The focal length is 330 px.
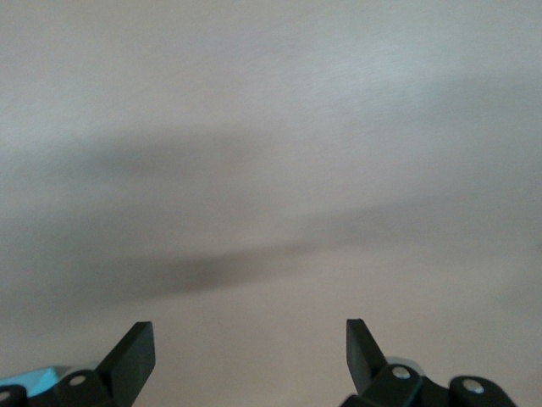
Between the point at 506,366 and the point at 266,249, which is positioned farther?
the point at 506,366

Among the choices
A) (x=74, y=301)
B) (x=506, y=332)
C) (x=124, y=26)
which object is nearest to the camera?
(x=124, y=26)

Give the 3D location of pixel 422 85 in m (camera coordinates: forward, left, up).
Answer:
(0.243, -0.111, 0.089)

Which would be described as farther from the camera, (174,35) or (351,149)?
(351,149)

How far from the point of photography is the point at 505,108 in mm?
252

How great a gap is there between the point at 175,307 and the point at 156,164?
11.9cm

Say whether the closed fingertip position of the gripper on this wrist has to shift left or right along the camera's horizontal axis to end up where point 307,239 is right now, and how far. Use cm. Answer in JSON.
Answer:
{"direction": "right", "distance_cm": 3.9}

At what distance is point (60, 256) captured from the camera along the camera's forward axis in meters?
0.25

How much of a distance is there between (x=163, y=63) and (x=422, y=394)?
235 mm

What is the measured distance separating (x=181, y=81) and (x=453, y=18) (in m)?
0.20

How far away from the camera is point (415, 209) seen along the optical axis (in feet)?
0.88

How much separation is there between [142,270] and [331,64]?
0.703ft

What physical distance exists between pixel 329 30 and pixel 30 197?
0.818 ft

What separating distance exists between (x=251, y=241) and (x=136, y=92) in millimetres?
138

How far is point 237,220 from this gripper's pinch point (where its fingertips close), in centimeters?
10.7

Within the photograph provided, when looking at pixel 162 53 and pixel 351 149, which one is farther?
pixel 351 149

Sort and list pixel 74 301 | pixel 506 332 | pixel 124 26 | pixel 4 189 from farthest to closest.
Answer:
1. pixel 506 332
2. pixel 74 301
3. pixel 4 189
4. pixel 124 26

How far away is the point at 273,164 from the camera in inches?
9.82

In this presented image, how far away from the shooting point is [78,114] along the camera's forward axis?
0.753 ft

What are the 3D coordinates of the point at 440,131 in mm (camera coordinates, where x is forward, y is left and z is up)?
(253, -130, 57)

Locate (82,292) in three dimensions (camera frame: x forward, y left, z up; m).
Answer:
(0.263, 0.154, -0.071)

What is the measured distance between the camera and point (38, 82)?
0.731ft

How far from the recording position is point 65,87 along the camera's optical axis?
0.737 ft

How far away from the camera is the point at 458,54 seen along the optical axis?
0.24 m

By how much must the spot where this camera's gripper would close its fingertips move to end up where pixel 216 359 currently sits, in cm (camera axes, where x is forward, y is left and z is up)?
(12.4, 3.9, -7.6)

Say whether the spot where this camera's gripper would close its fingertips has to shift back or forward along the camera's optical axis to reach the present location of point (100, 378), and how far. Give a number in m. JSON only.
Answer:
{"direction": "back", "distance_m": 0.057}

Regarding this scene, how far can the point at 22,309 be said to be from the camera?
26.2 centimetres
